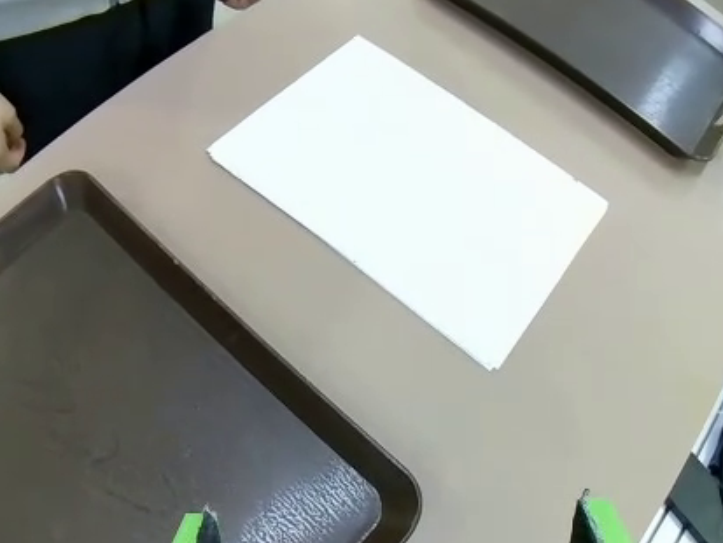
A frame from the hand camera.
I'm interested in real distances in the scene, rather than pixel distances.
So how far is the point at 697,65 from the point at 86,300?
726 mm
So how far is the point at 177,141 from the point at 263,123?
78 mm
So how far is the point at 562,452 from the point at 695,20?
614 mm
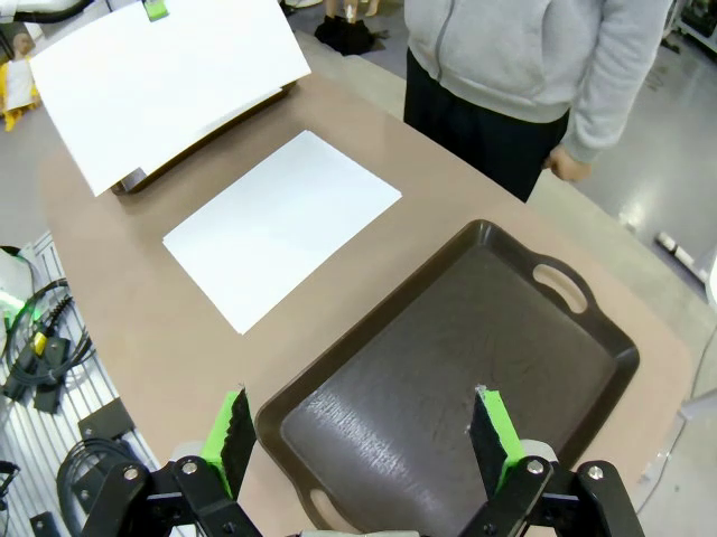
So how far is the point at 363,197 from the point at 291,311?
197 mm
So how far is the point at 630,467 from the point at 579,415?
104 mm
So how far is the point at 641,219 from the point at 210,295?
1994 mm
